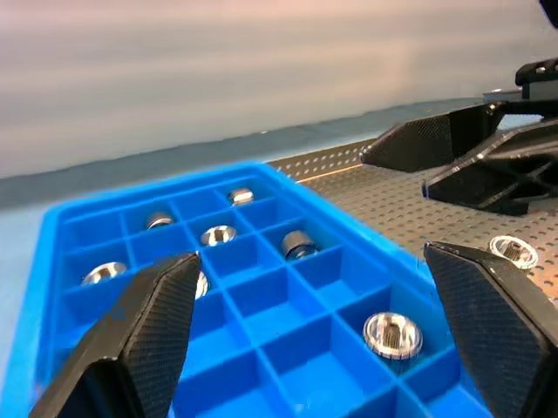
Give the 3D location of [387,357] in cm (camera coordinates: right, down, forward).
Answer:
(6.5, 8.8, 20.4)

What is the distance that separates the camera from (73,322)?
9.44 inches

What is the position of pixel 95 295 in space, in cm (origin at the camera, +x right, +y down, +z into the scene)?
(-13.6, 6.2, 24.8)

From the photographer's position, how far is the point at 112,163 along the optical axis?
0.54 meters

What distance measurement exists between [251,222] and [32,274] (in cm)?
18.7

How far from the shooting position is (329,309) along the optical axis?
0.22 m

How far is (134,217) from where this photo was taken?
13.33 inches

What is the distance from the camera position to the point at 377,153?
0.601 ft

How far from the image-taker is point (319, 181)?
0.46 m

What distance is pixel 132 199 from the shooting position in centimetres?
34.1

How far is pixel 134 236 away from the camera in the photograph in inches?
11.73

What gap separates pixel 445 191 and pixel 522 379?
0.235 feet

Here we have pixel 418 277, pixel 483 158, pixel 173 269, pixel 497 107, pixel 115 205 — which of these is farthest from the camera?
pixel 115 205

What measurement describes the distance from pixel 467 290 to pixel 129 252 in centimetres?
26.8

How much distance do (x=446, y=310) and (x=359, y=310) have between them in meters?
0.14

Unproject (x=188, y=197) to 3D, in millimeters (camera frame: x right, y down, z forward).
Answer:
(-97, -15, 362)

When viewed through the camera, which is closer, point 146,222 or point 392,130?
point 392,130

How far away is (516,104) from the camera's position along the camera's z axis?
17.8cm

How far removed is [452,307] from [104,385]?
0.08 meters

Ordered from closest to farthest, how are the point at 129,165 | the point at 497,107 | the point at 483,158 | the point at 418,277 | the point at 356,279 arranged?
the point at 483,158, the point at 497,107, the point at 418,277, the point at 356,279, the point at 129,165

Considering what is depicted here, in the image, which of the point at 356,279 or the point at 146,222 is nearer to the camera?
the point at 356,279

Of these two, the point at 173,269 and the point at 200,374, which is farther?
the point at 200,374
